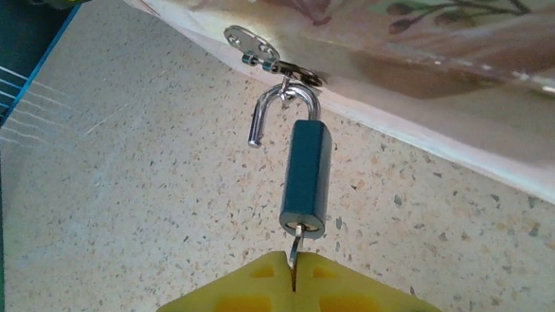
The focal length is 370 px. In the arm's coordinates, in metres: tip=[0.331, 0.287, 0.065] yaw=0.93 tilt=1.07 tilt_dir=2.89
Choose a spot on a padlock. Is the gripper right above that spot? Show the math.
Padlock: at (306, 181)
Spot straight below the gripper: (383, 291)
Error right in the picture ≈ 0.011 m, after correcting for the viewing angle (in raw pixels, the point is left of the landing spot)
Error up in the picture ≈ 0.019 m
Picture right, in the arm's axes = (cos(yaw), sin(yaw)) = (cos(0.93), sin(0.93)) = (0.598, 0.802)
Picture up, in the arm's axes = (-sin(yaw), cos(yaw)) = (-0.802, 0.598)
Move = error right * picture right + error up * picture up = 0.011 * (0.598, 0.802) + 0.019 * (-0.802, 0.598) = (-0.009, 0.020) m
Target = tip + move = (0.331, 0.287) + (-0.009, 0.020) = (0.322, 0.307) m
Distance to move = sqrt((-0.009)^2 + 0.020^2) = 0.022 m
Lined up (within 0.02 m)? 0.022 >= 0.02, so no
